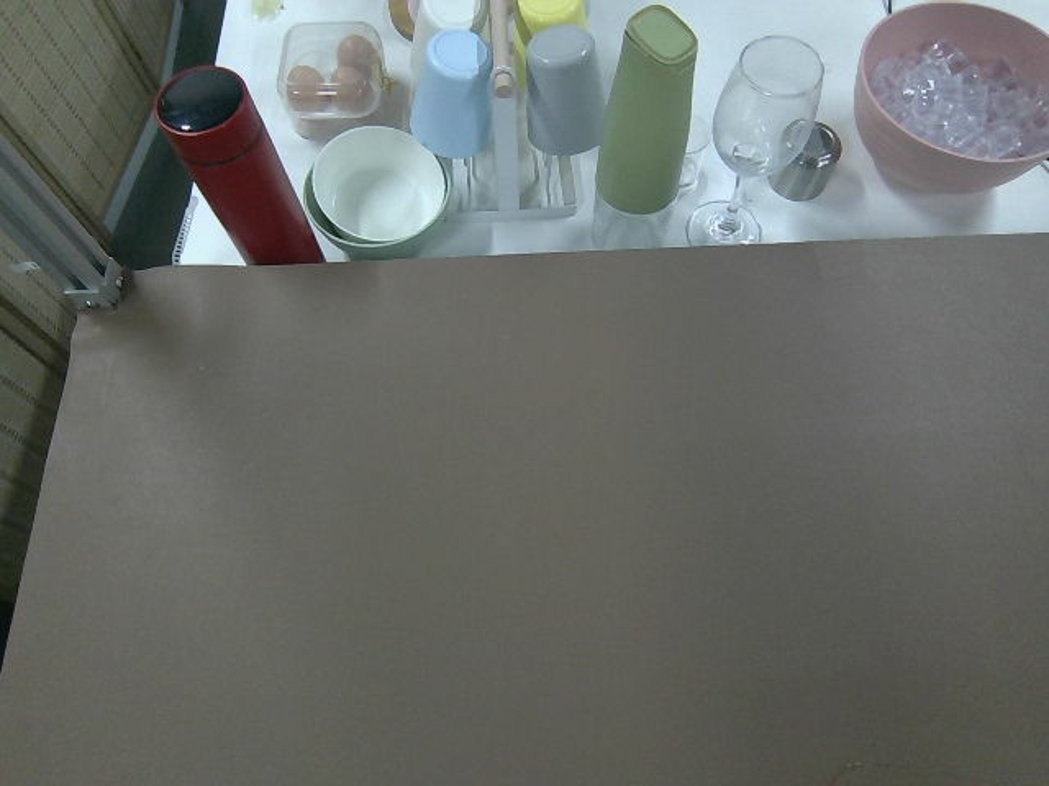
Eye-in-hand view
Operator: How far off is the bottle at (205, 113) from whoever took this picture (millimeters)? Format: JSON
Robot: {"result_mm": 522}
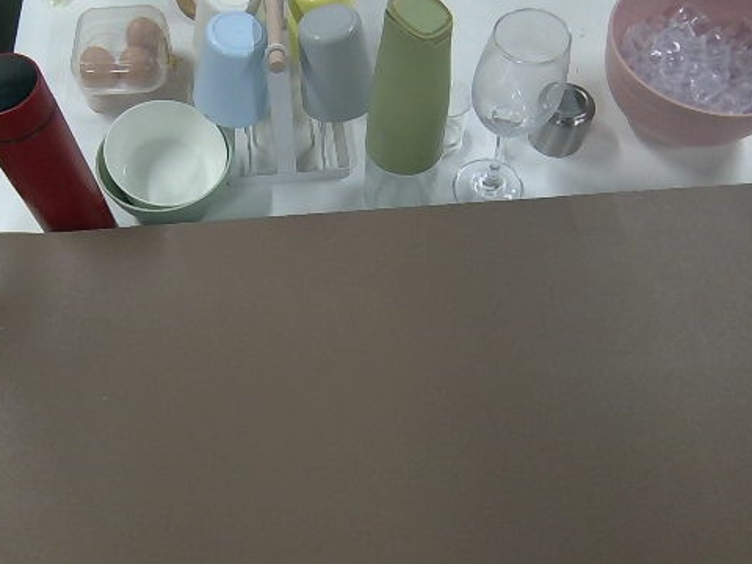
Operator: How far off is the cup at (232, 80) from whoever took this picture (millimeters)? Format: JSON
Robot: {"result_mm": 649}
